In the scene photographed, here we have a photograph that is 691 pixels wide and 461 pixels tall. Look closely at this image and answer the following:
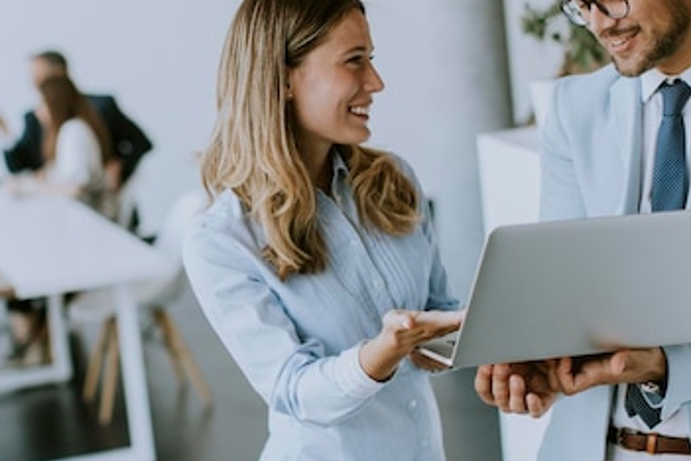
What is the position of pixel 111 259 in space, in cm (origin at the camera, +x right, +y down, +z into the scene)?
(-87, 11, 550)

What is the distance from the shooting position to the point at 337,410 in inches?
82.4

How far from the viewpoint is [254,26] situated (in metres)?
2.21

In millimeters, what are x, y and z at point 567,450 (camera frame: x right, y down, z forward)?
(323, 320, 2220)

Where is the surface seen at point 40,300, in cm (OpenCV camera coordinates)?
(-152, 35, 742)

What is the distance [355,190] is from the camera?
2324mm

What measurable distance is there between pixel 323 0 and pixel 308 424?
632 mm

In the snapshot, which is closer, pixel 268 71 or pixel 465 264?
pixel 268 71

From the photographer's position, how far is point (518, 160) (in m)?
4.03

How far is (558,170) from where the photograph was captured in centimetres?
226

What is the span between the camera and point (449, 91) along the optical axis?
7300 millimetres

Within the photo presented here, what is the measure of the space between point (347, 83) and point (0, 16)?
315 inches

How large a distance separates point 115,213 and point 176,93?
3.07m

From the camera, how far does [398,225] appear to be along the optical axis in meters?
2.33

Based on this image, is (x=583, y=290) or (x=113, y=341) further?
(x=113, y=341)

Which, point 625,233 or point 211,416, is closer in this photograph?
point 625,233

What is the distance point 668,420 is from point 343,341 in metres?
0.48

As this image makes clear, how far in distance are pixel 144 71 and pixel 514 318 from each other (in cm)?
847

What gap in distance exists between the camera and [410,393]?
7.61ft

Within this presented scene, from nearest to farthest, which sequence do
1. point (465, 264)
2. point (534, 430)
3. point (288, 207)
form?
point (288, 207) → point (534, 430) → point (465, 264)

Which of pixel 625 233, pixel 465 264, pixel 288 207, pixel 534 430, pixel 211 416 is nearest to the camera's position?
pixel 625 233

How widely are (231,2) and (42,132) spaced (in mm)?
2739

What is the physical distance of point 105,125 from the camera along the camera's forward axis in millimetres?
7502
